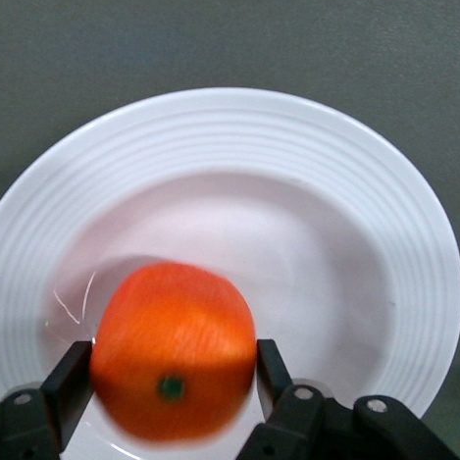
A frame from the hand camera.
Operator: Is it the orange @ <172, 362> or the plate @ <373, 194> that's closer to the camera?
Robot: the orange
